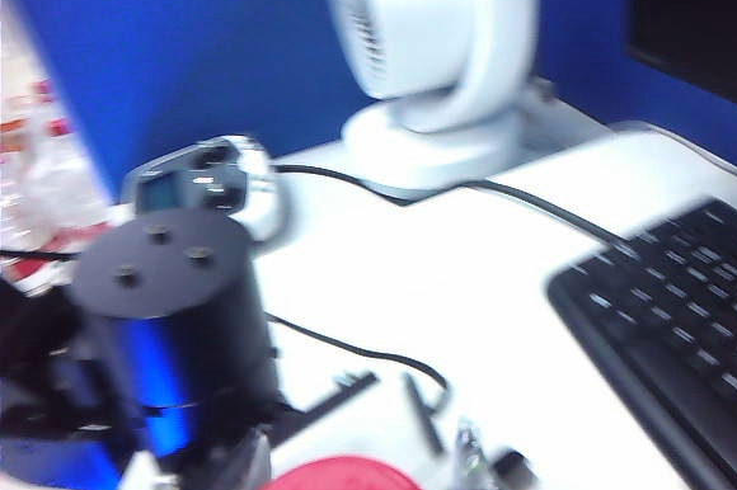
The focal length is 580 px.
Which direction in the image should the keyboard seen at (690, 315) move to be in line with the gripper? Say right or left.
left
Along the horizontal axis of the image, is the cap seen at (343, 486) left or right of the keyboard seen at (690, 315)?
left
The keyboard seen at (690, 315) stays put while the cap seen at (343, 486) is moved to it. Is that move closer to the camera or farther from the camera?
farther
